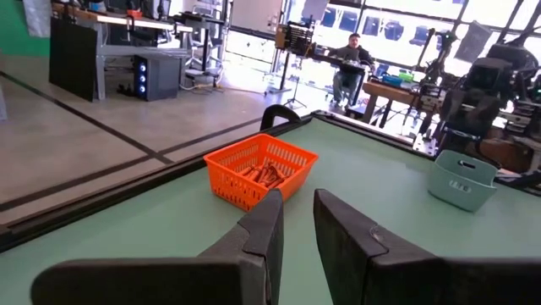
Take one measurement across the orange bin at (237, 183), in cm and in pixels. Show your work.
Actual size ≈ 18.1 cm
Edge pixels: (209, 185), (314, 153)
Apparent size = sqrt((314 - 209)^2 + (185 - 153)^2) = 110 px
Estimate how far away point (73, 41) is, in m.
2.54
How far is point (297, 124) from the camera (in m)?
0.77
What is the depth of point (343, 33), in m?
3.21
